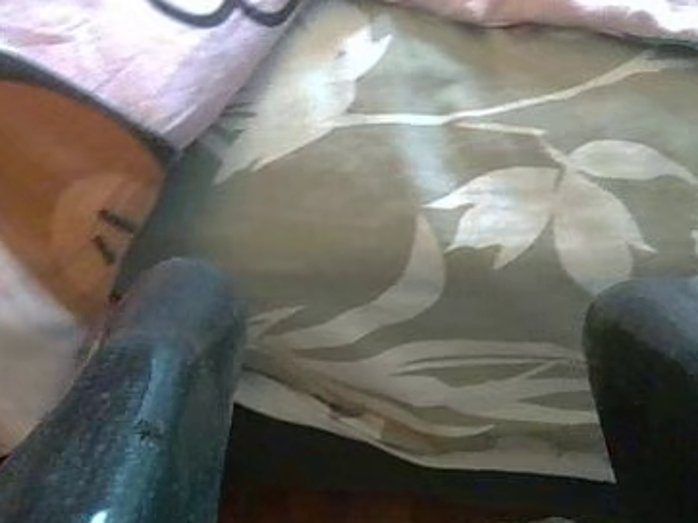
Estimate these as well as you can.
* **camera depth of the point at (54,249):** 26 cm.
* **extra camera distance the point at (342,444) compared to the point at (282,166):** 16 cm.
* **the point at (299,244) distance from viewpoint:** 30 cm.
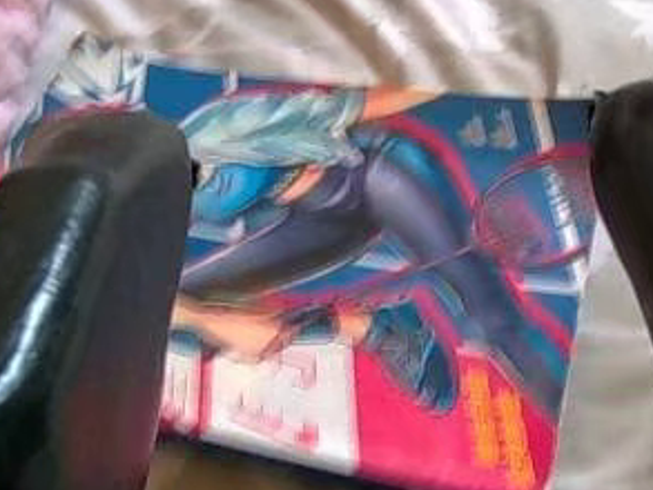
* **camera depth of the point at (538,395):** 26 cm.
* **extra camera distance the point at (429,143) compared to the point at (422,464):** 7 cm.
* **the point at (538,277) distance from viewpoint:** 28 cm.
